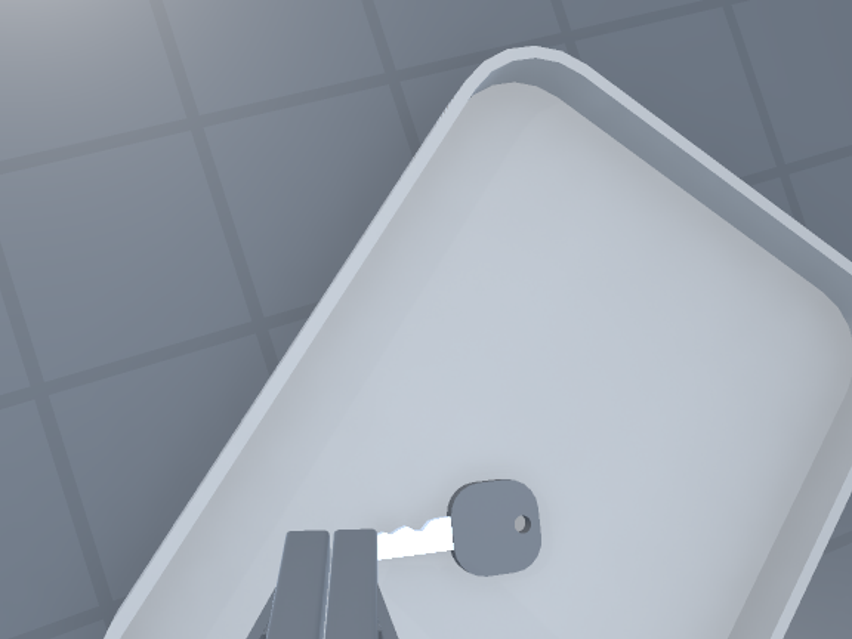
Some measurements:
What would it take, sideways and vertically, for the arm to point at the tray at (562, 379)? 5.3 cm right, 1.7 cm up.
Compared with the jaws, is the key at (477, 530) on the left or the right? Right.
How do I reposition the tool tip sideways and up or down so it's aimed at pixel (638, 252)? 7.3 cm right, 4.4 cm up.
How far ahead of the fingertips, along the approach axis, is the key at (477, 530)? 2.3 cm.
